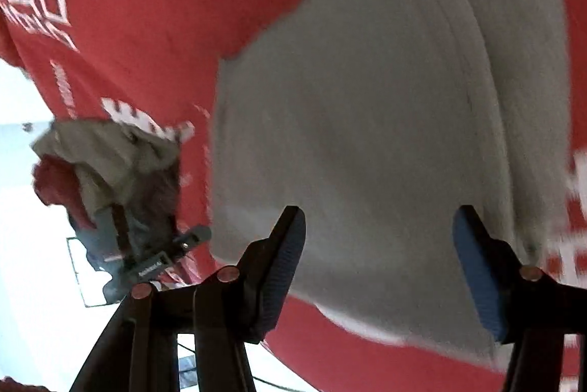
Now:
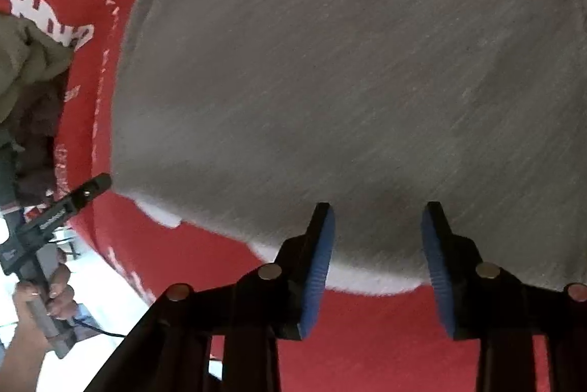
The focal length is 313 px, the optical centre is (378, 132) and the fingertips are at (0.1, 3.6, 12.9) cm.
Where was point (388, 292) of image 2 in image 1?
[395, 344]
